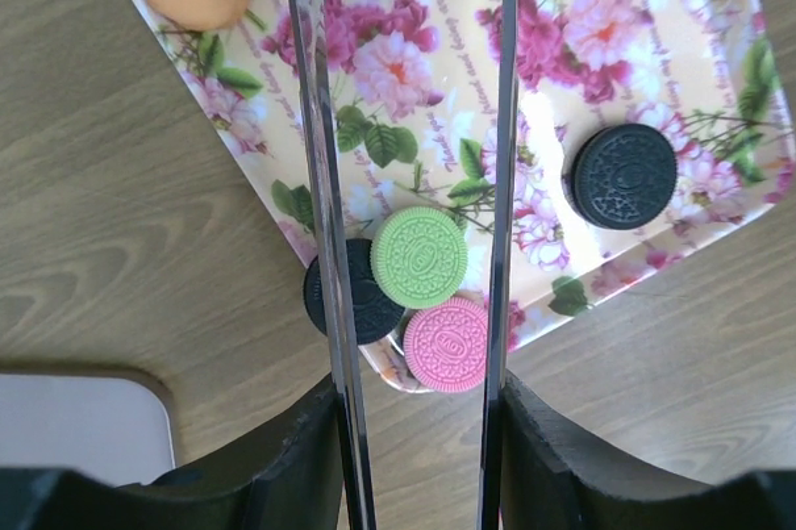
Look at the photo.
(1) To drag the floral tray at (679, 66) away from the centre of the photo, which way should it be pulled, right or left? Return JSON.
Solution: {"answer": "right"}
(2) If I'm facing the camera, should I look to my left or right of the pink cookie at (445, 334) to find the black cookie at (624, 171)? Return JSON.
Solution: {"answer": "left"}
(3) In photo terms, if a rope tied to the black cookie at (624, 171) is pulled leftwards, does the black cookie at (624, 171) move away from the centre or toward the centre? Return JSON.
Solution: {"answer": "toward the centre"}
